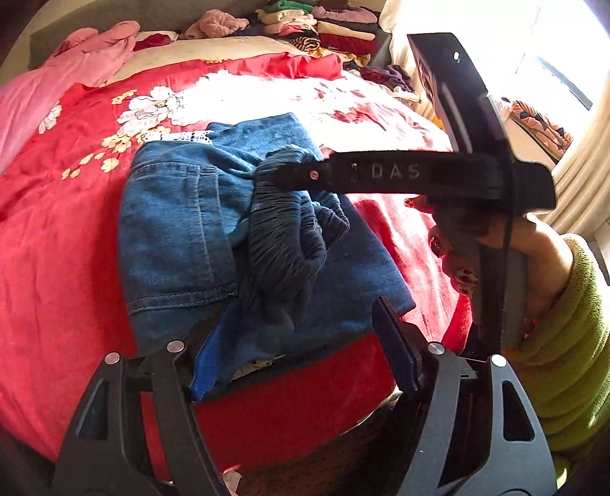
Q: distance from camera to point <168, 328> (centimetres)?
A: Depth: 9.3 centimetres.
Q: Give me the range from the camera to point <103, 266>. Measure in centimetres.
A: It's roughly 12.7 centimetres from the lens.
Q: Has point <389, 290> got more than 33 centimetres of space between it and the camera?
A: no
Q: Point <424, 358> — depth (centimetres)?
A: 6.8 centimetres, roughly.
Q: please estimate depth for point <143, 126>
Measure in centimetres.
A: Looks like 22.4 centimetres.
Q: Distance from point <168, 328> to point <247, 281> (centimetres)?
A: It's about 4.7 centimetres.
